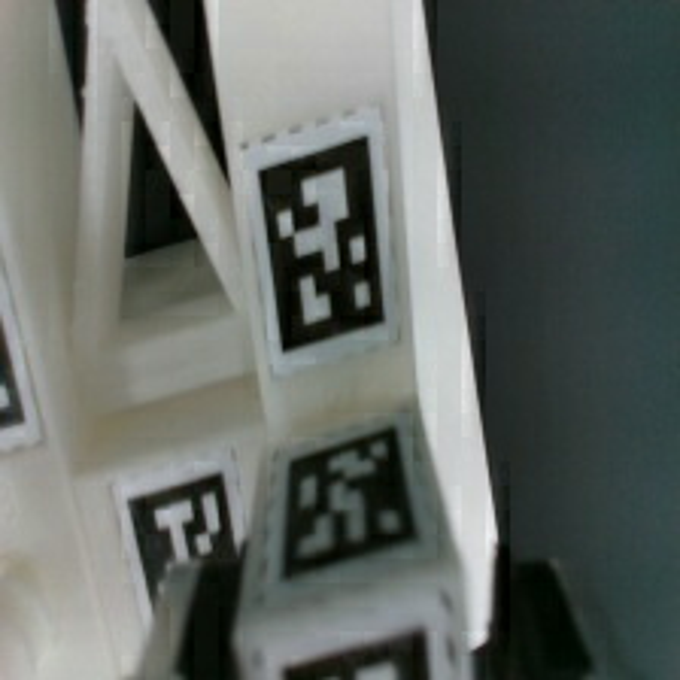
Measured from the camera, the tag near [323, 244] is 3.7 inches away.
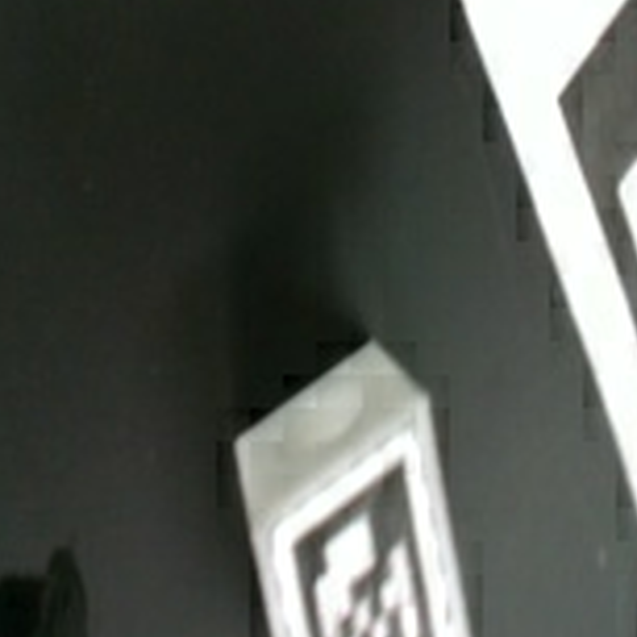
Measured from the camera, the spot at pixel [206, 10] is 4.8 inches away.
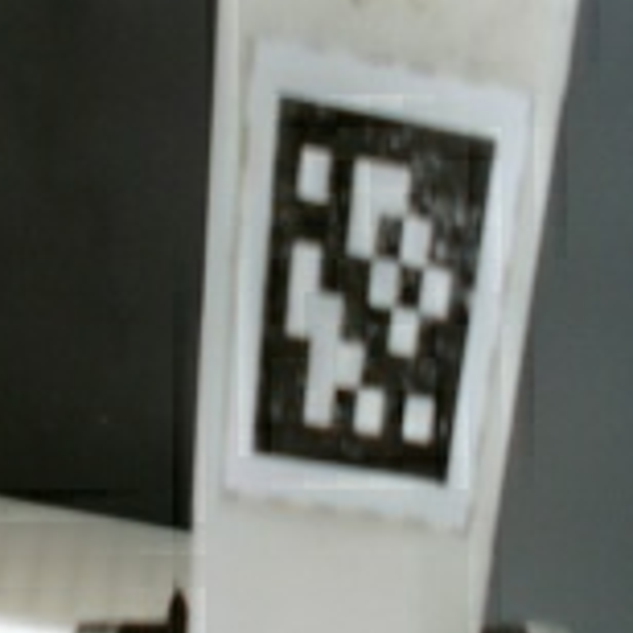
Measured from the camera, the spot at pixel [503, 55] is 2.6 inches away.
